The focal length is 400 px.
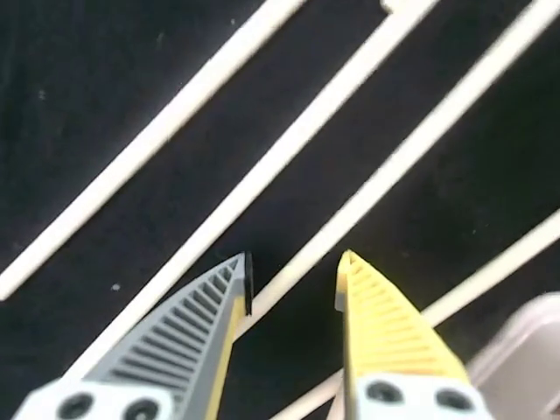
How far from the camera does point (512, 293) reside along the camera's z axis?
0.133 metres

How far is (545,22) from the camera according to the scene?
4.10 inches

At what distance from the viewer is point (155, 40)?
105mm

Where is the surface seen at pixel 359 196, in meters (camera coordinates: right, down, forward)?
(0.027, -0.003, 0.120)

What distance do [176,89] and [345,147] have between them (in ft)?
0.165

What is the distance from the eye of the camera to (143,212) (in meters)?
0.120

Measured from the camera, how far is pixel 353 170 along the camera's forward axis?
0.118 m

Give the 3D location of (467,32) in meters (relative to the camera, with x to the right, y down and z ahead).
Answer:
(0.053, -0.046, 0.107)

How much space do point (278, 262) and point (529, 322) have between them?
0.287 feet

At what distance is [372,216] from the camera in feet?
0.401

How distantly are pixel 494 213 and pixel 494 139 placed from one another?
2.3 centimetres

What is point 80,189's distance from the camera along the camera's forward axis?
0.384ft

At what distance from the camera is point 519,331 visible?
0.442 ft

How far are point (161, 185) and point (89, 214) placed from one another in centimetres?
2.4

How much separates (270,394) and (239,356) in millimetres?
19

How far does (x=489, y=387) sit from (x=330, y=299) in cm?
6.2

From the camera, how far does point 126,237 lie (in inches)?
4.81

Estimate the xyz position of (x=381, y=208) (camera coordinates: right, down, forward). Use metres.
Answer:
(0.034, 0.001, 0.121)
